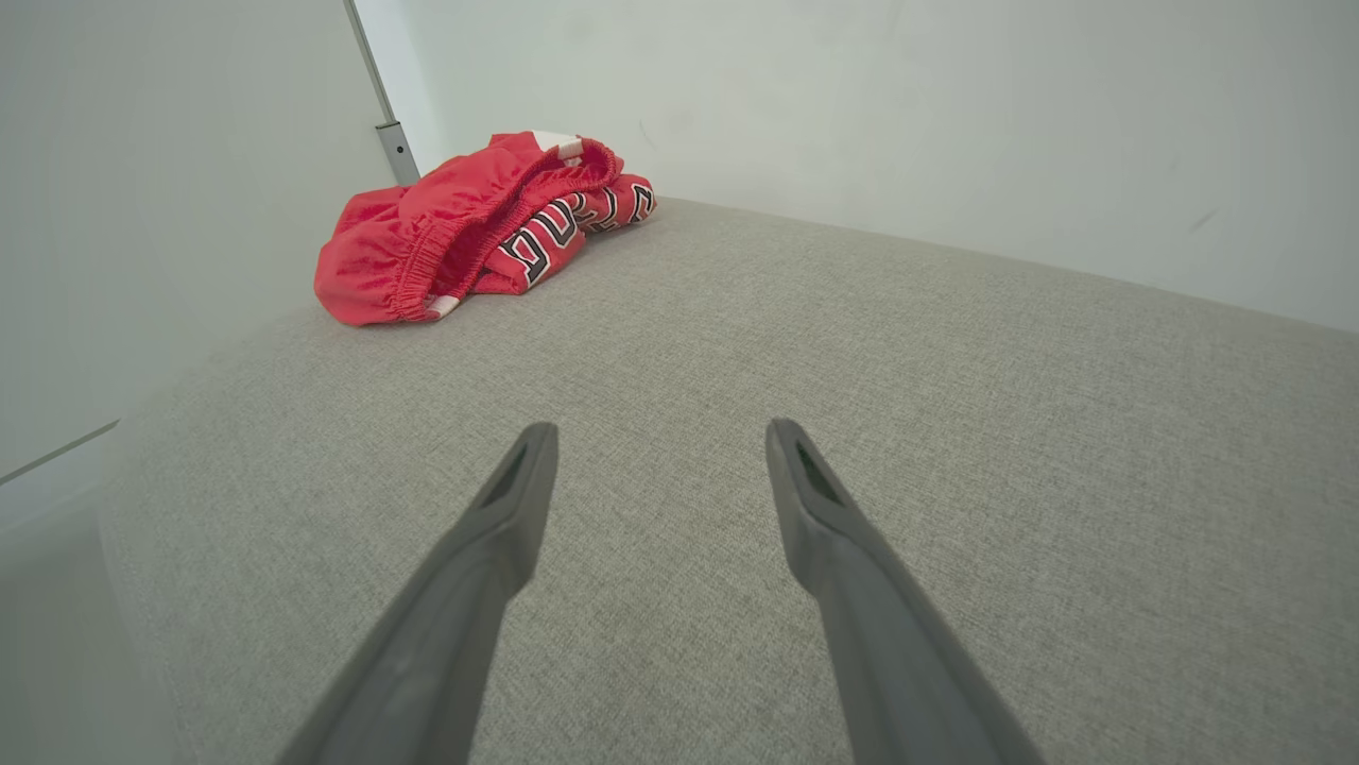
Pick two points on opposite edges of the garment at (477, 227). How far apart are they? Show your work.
Physical size ≈ 23.0 cm
Edge pixels: (317, 297), (621, 165)
Size in pixels = √((621 − 317)² + (297 − 165)²) = 331 px
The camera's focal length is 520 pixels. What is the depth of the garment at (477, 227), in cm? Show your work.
Depth = focal length × physical size / size in pixels = 520 × 23.0 / 331 = 36.1 cm
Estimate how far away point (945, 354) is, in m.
0.231
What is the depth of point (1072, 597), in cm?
14.3
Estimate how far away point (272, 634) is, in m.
0.183
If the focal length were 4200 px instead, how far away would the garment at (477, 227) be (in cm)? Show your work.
Depth = focal length × physical size / size in pixels = 4200 × 23.0 / 331 = 291.8 cm
